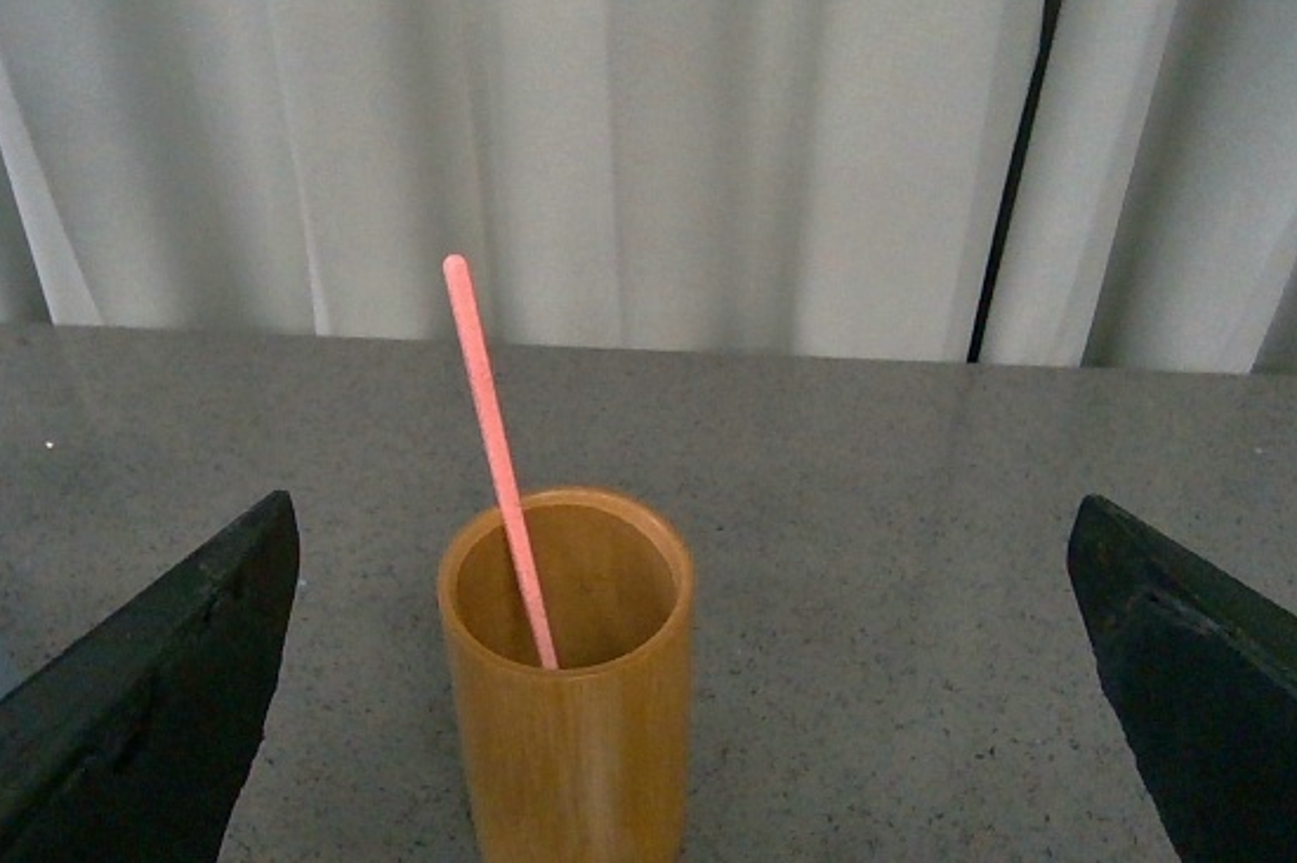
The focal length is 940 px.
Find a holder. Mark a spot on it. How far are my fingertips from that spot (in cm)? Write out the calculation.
Where the fingertips would meet: pixel (662, 519), depth ≈ 10.0 cm
Holder: pixel (567, 699), depth ≈ 25.9 cm
Ahead = object depth - fingertip depth = 25.9 - 10.0 = 15.9 cm
Right of the fingertips ≈ -1.4 cm
Down from the fingertips ≈ 8.5 cm
Distance = √(ahead² + right² + down²) = √(15.9² + (-1.4)² + 8.5²) = 18.1 cm
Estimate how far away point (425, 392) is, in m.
0.599
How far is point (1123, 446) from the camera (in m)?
0.542
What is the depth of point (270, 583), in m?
0.093
